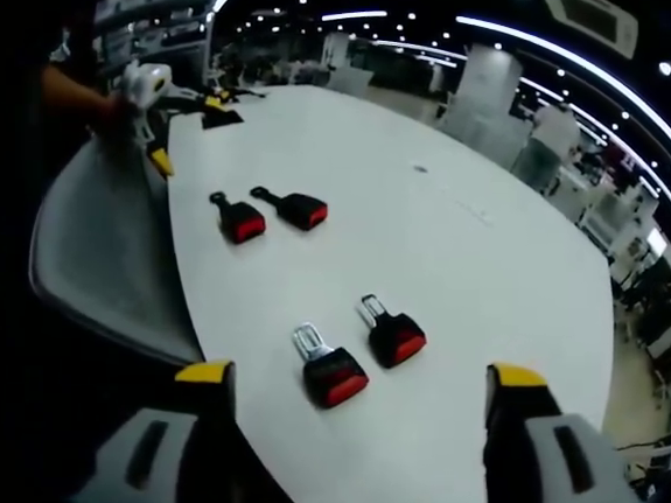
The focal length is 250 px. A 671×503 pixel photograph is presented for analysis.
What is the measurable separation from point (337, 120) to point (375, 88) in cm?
466.3

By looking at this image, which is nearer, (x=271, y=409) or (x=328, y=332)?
(x=271, y=409)

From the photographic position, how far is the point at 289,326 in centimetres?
25.8

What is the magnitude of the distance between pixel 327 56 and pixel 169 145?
5.028 meters

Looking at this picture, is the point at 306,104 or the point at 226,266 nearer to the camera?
the point at 226,266

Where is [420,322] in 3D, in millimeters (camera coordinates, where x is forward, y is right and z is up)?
(280, 103, -87)

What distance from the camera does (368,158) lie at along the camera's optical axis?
624 millimetres

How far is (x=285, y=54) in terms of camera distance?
387.9 centimetres

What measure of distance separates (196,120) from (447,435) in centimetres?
117.9

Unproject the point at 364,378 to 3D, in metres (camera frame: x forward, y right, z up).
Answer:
(0.204, 0.026, -0.117)

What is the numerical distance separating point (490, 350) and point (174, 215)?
0.533m

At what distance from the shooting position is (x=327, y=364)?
0.206 m

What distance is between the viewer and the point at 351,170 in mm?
546

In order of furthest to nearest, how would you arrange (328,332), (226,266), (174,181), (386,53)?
(386,53) → (174,181) → (226,266) → (328,332)

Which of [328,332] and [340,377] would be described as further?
[328,332]

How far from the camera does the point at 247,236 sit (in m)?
0.335

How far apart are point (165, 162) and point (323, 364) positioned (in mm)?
381

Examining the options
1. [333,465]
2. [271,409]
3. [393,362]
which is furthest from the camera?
[393,362]

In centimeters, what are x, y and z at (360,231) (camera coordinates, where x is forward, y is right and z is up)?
(39.0, 3.9, 3.2)

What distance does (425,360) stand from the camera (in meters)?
0.244

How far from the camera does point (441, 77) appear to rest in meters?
3.818

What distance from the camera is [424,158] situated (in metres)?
0.709

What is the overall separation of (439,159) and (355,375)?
29.95 inches
